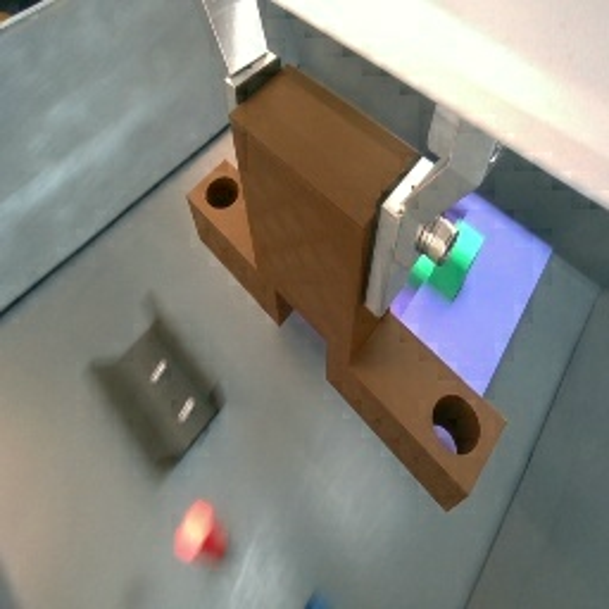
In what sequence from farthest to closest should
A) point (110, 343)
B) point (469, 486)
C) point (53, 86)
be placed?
point (53, 86)
point (110, 343)
point (469, 486)

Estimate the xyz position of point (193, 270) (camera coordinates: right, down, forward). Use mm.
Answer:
(-136, -34, 487)

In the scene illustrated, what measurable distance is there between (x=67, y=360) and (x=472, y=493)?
1.520ft

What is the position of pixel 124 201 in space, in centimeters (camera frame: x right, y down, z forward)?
(-24.4, -11.0, 52.2)

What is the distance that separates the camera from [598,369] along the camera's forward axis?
39.9 centimetres

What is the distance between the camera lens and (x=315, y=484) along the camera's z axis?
0.38 m

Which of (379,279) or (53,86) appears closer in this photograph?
(379,279)

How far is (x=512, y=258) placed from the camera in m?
0.43

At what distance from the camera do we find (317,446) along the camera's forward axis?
396 millimetres

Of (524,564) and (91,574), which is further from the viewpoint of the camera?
(91,574)

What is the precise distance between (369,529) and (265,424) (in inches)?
5.24

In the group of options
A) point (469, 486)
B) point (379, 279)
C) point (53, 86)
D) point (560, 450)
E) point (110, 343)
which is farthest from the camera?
point (53, 86)

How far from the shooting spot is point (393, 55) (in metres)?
0.07

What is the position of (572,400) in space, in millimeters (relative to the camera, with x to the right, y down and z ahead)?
(296, 78, 396)

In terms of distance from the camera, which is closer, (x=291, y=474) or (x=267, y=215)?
(x=267, y=215)

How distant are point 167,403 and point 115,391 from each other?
5.4cm

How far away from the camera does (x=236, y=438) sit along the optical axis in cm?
39.9

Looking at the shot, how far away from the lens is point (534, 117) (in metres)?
0.06

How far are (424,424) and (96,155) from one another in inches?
20.21

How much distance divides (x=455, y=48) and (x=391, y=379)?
11.7cm

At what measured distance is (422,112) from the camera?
0.55m

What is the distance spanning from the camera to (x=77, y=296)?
1.543 ft

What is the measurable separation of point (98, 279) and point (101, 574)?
264 mm
